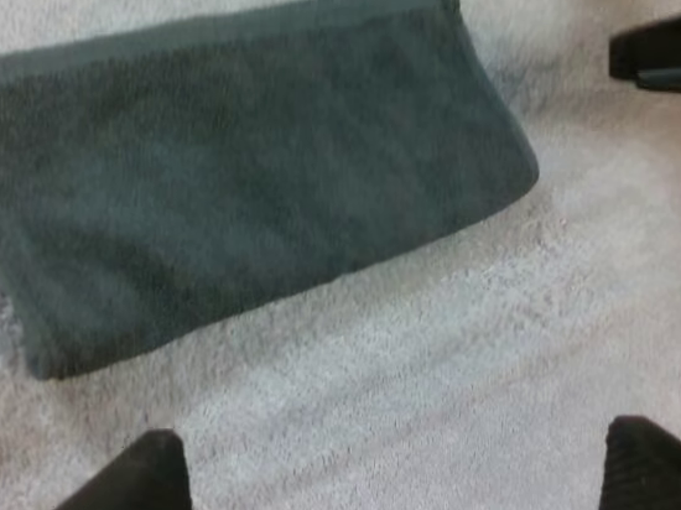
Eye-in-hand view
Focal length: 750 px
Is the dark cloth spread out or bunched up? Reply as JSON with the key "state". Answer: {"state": "spread out"}
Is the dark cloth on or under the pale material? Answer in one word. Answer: On
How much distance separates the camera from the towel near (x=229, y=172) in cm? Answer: 36.9
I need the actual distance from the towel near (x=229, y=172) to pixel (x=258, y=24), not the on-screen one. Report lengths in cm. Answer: 8.3
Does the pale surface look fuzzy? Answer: Yes, the pale surface has a fuzzy texture.
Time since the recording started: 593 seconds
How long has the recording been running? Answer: The recording has been running for 593 seconds.
